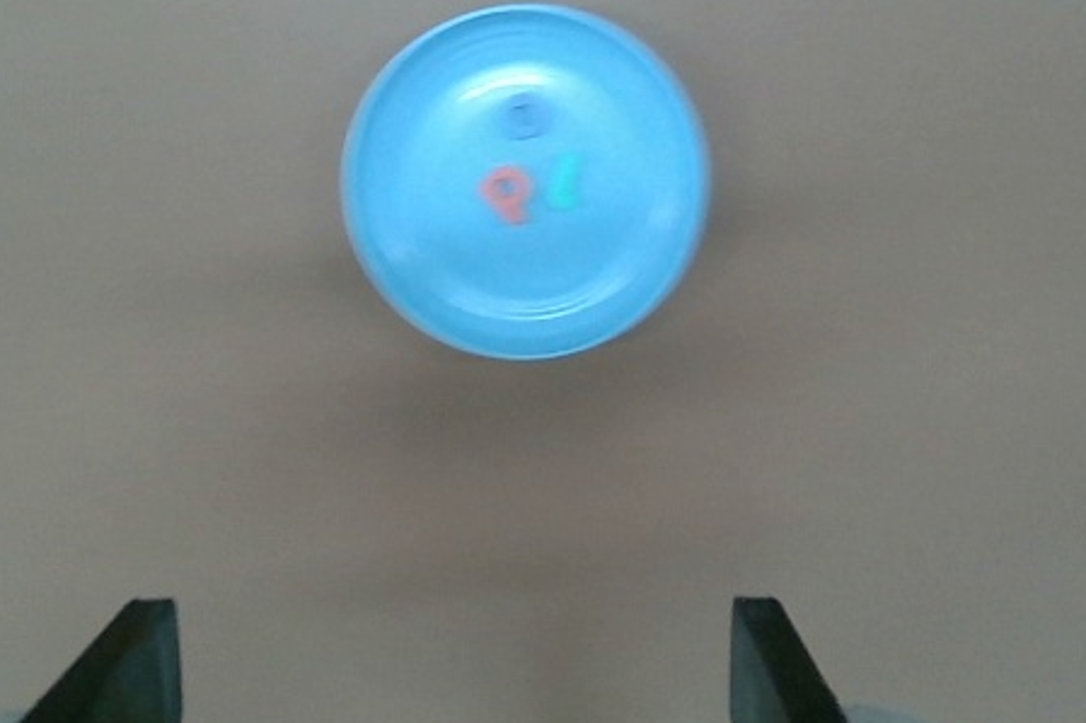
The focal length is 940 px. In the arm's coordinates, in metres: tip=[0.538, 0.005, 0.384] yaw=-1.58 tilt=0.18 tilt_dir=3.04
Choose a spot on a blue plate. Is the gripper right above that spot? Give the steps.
Blue plate: pixel (523, 151)
Spot straight below the gripper: (510, 196)
Offset right in the image: about 0.008 m
Offset up in the image: about 0.026 m
Image right, in the arm's axes = (cos(yaw), sin(yaw)) = (cos(-1.58), sin(-1.58)) = (-0.009, -1.000)
Image up, in the arm's axes = (-sin(yaw), cos(yaw)) = (1.000, -0.009)
Move = offset right * image right + offset up * image up = 0.008 * (-0.009, -1.000) + 0.026 * (1.000, -0.009) = (0.026, -0.008) m
New position = tip + move = (0.538, 0.005) + (0.026, -0.008) = (0.564, -0.003) m
Length of the move = sqrt(0.026^2 + (-0.008)^2) = 0.027 m
Lined up (within 0.02 m)? 0.027 >= 0.02, so no
